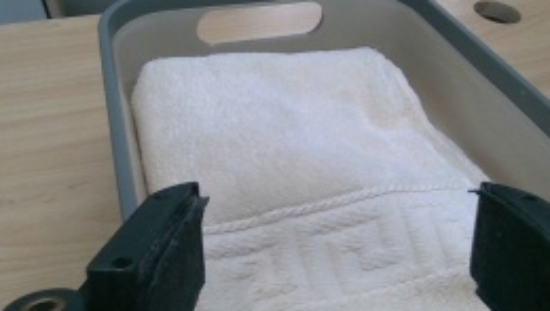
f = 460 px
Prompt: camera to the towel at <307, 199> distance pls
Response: The towel at <307, 199> sits about 19.8 cm away.

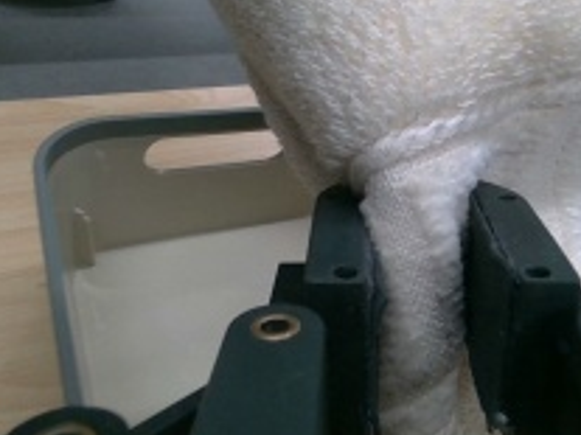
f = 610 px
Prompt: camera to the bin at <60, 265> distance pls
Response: The bin at <60, 265> sits about 25.0 cm away.

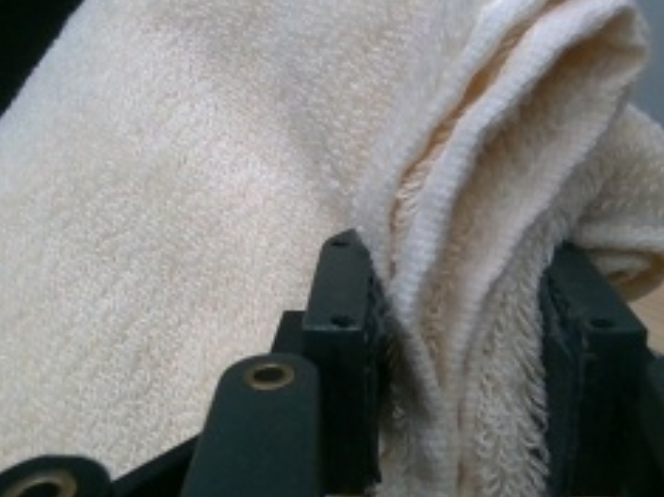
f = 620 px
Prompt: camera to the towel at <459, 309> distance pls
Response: The towel at <459, 309> sits about 8.2 cm away.

